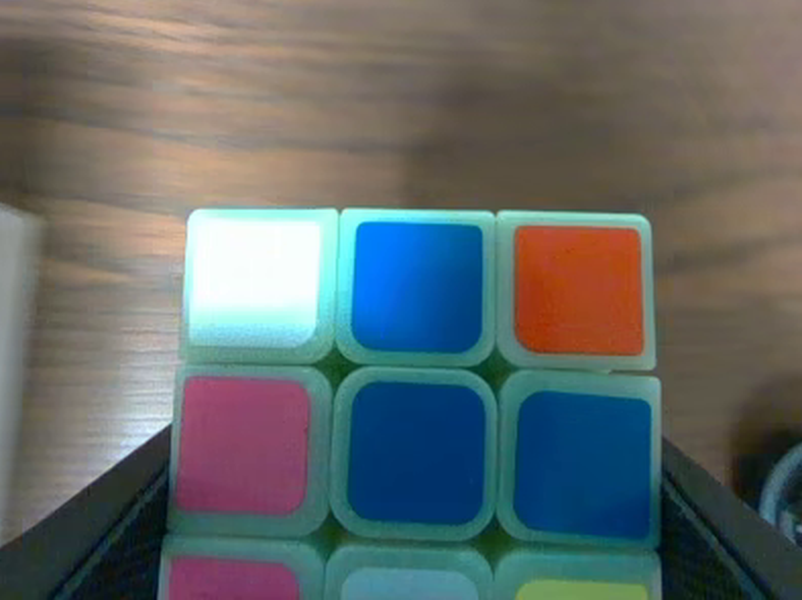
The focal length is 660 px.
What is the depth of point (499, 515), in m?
0.07
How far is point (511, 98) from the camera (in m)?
0.23
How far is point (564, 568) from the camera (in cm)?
7.0
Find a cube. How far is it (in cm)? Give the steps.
Position in the image: (416, 263)
Edge pixels: (338, 287), (493, 287)
Apparent span = 493 − 338 = 155 px
True span ≈ 1.7 cm
Depth = focal length × true span / apparent span = 660 × 1.7 / 155 = 7.2 cm
